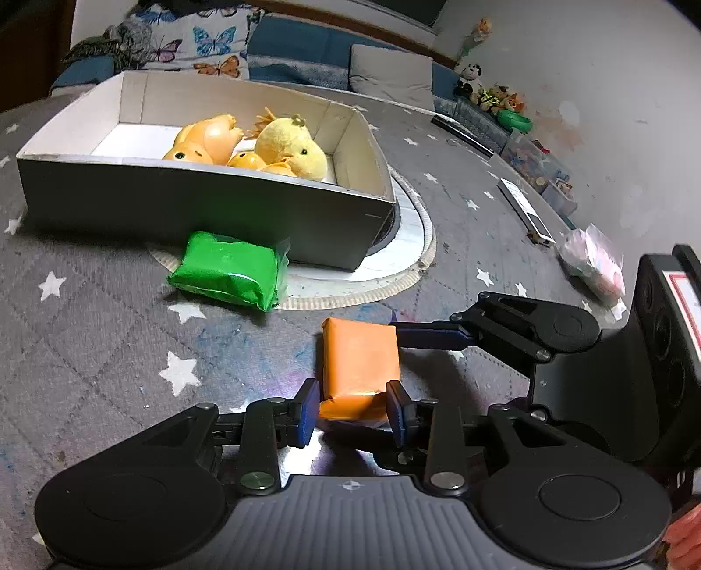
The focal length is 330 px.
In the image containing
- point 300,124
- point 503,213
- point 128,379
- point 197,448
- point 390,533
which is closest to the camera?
point 390,533

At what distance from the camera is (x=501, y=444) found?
7.1 centimetres

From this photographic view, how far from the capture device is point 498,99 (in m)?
1.876

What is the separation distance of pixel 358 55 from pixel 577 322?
6.745ft

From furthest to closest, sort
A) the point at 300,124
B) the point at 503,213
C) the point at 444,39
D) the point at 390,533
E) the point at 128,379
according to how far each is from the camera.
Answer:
1. the point at 444,39
2. the point at 503,213
3. the point at 300,124
4. the point at 128,379
5. the point at 390,533

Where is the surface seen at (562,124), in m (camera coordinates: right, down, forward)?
(1.413, -1.238, 1.596)

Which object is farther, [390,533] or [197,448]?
[197,448]

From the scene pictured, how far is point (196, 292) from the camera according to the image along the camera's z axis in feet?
0.598

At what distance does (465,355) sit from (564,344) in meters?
0.101

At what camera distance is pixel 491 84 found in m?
1.918

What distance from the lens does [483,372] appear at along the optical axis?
243 mm

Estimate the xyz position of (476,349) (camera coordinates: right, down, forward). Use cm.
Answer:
(10.2, 3.4, 25.6)

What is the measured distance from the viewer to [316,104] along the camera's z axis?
0.300m

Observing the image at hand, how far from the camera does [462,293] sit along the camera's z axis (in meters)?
0.290

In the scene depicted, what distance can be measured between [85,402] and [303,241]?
177 millimetres

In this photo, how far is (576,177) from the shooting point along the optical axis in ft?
5.404

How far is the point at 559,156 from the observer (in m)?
1.701

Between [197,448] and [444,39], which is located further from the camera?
[444,39]

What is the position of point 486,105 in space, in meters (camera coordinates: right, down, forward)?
(0.977, -1.488, 1.910)

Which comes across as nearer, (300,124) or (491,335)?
(491,335)

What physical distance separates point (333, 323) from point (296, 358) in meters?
0.031

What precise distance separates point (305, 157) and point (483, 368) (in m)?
0.231

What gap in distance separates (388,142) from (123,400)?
473 millimetres
